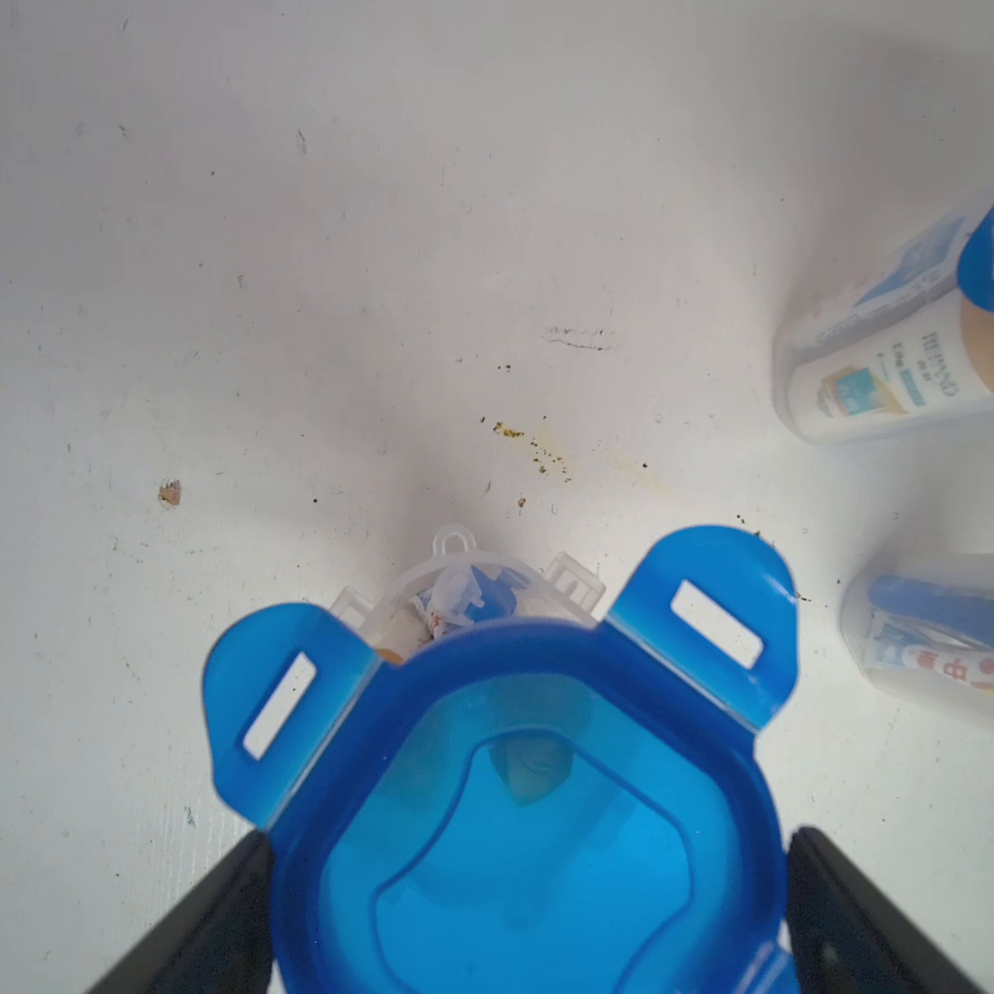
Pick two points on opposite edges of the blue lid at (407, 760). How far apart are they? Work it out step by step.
True size ≈ 8.6 cm
Edges: (213, 760), (753, 760)
Size in pixels = 753 − 213 = 540 px
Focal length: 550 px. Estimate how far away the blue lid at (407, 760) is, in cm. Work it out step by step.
Depth = focal length × true size / size in pixels = 550 × 8.6 / 540 = 8.8 cm
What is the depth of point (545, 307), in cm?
28.4
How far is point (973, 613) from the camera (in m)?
0.231
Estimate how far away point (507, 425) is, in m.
0.280
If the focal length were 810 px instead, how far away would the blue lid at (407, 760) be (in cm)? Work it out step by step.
Depth = focal length × true size / size in pixels = 810 × 8.6 / 540 = 12.9 cm
